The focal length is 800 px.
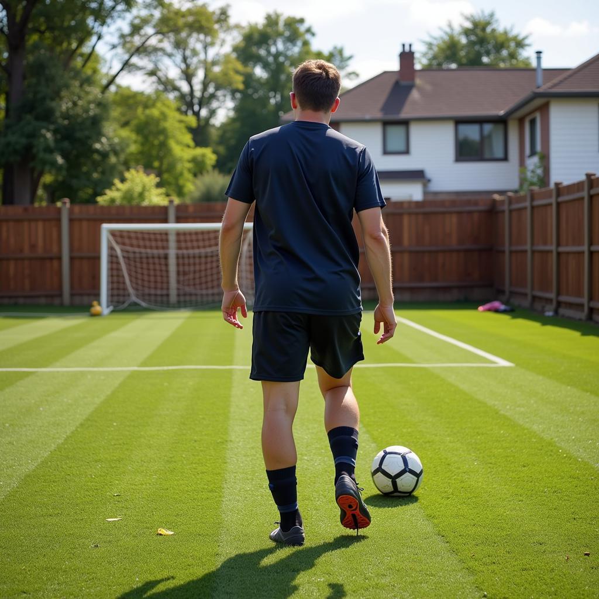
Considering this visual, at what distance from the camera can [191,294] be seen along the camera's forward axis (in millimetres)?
19984

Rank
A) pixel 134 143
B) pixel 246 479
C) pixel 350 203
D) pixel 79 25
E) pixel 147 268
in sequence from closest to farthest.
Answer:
pixel 350 203, pixel 246 479, pixel 147 268, pixel 79 25, pixel 134 143

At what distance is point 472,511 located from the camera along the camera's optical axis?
404cm

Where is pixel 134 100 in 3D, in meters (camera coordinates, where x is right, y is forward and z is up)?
(-9.07, 44.03, 10.93)

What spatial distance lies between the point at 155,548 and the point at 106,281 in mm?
14681

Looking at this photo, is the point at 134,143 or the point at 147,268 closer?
the point at 147,268

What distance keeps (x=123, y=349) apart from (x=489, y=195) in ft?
69.1

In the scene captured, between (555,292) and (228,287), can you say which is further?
(555,292)

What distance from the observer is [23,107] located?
3056cm

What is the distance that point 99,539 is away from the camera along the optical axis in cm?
372

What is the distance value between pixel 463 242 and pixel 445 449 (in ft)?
49.3

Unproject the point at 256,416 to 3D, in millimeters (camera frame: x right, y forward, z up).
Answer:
(-347, 6473, -946)

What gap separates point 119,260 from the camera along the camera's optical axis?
20.3m

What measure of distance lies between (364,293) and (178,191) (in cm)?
2841

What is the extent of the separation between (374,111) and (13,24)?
13880 mm

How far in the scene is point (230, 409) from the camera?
6734 mm

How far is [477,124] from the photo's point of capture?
29312 millimetres

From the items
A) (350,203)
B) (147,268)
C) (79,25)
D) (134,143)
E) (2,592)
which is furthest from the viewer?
(134,143)

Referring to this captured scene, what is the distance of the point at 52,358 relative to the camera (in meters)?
9.98

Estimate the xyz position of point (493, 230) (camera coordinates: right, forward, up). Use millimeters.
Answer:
(4762, 19703, 1702)

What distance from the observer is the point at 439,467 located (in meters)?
4.88

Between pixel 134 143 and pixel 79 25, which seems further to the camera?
pixel 134 143

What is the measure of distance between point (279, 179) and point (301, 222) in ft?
0.72
